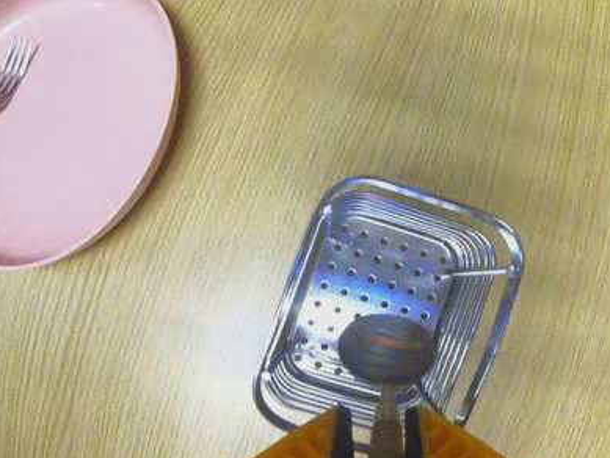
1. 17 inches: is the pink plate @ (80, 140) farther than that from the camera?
no
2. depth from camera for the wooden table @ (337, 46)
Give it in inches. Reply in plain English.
The depth of the wooden table @ (337, 46) is 11.1 inches.
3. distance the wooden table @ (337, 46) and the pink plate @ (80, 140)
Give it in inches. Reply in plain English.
The wooden table @ (337, 46) and the pink plate @ (80, 140) sit about 6.5 inches from each other.
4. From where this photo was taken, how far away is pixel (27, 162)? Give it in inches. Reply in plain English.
In this image, the depth of pixel (27, 162) is roughly 11.1 inches.
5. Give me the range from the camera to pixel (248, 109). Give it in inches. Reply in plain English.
The range from the camera to pixel (248, 109) is 11.0 inches.
